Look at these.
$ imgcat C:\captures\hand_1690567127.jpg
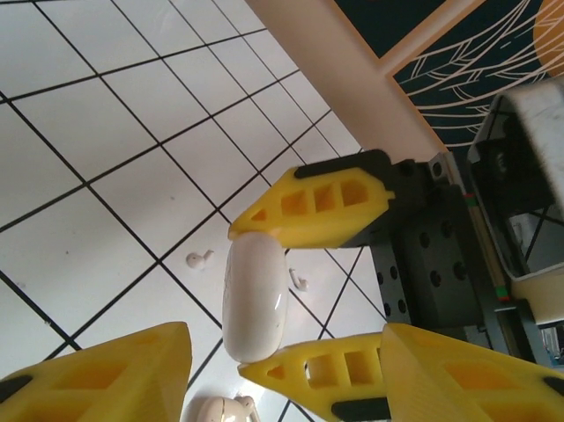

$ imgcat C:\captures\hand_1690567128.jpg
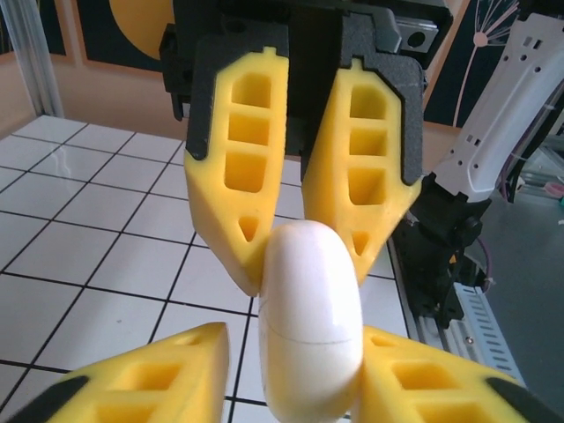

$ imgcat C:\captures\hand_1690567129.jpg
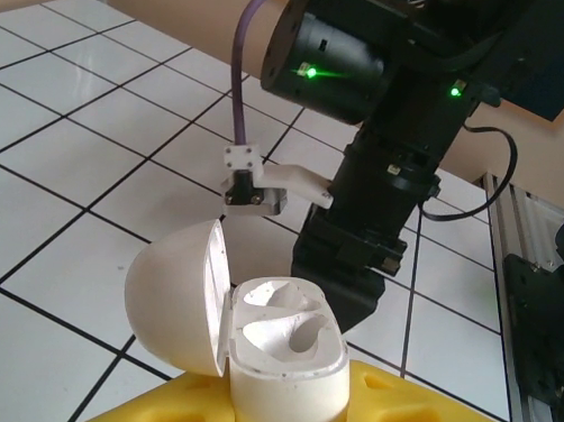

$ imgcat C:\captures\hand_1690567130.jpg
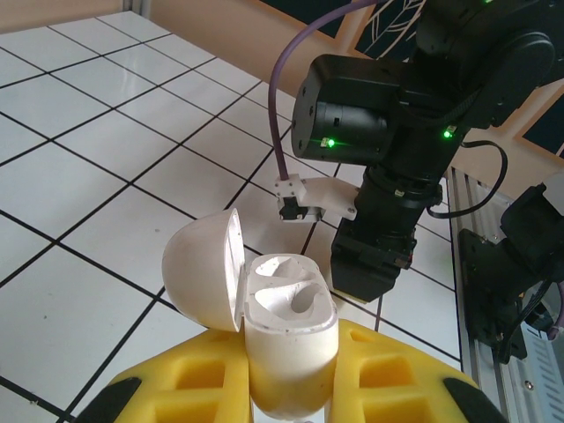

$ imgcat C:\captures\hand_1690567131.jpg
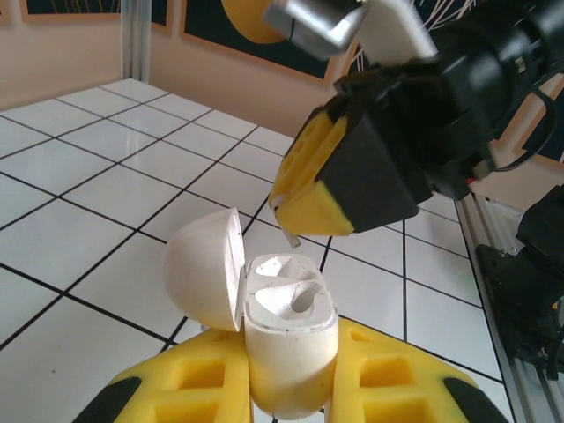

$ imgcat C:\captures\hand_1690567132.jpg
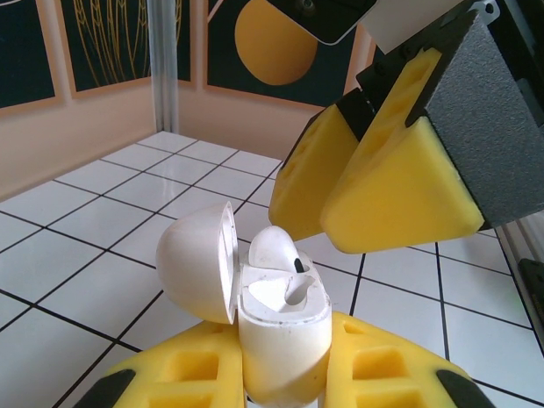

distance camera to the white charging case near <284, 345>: 70 mm.
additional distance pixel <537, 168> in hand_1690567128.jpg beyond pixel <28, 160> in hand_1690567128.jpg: 272 mm.
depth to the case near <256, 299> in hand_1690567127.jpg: 119 mm.
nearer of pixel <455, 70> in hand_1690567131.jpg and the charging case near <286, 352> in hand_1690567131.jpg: The charging case near <286, 352> in hand_1690567131.jpg.
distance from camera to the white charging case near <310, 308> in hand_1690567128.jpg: 68 mm.
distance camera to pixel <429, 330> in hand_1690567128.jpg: 443 mm.
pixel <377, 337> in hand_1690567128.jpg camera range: 80 mm.
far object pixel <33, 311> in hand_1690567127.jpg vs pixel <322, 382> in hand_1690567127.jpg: Pixel <33, 311> in hand_1690567127.jpg.
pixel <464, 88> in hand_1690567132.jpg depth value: 86 mm.
